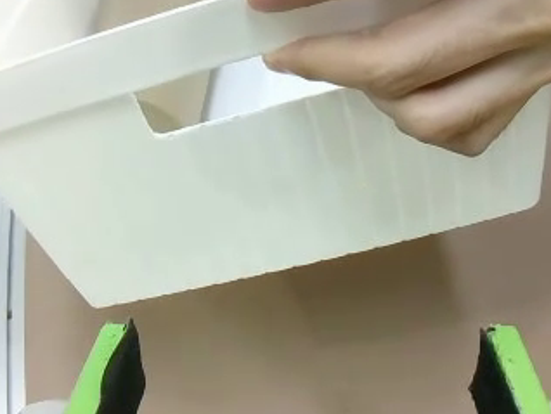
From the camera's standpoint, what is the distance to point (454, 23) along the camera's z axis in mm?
160

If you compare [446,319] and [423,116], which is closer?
[423,116]

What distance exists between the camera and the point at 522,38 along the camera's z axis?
0.16m

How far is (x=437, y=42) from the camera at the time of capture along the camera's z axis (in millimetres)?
163

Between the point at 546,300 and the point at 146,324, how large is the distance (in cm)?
31.4

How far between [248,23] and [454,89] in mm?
76

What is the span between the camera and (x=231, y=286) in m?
0.48

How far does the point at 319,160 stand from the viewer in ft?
0.86

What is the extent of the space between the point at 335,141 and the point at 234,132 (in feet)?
0.14

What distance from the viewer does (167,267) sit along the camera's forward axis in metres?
0.31

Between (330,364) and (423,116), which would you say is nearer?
(423,116)

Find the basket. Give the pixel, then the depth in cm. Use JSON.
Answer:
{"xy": [233, 194], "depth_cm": 27.4}

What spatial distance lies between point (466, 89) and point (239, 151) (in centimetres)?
11.0

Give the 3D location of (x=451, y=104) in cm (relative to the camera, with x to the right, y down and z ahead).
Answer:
(5.1, -2.9, 17.3)

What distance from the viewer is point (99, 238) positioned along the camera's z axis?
289 mm

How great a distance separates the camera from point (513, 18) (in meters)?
0.15

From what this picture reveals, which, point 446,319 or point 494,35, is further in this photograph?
point 446,319

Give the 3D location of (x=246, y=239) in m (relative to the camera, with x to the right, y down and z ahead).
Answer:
(-0.013, 0.016, 0.296)
